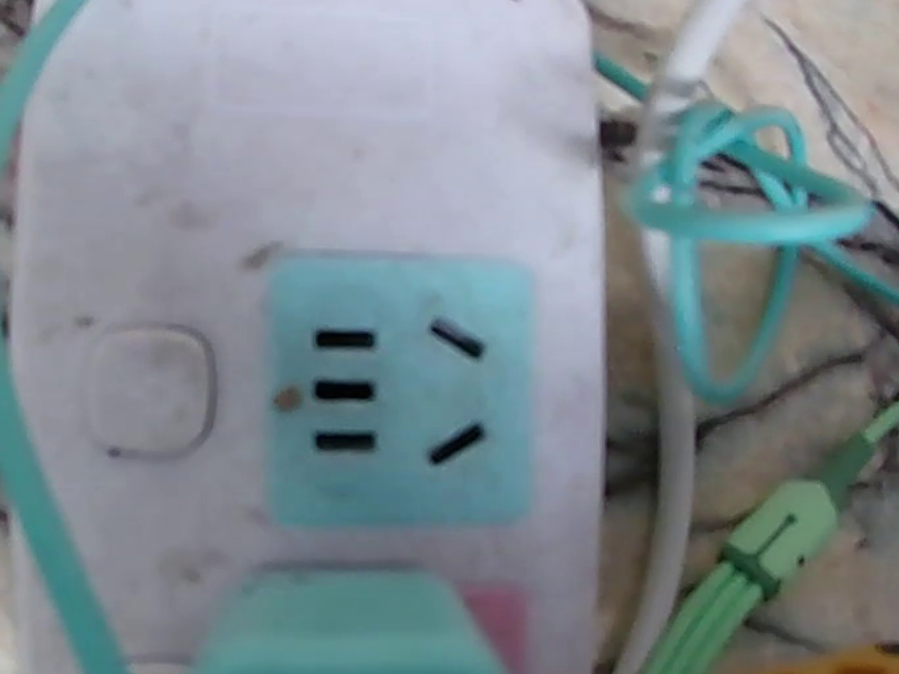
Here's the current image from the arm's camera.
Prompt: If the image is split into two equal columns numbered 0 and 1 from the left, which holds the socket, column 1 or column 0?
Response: column 0

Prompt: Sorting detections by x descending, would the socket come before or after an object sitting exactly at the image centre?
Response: after

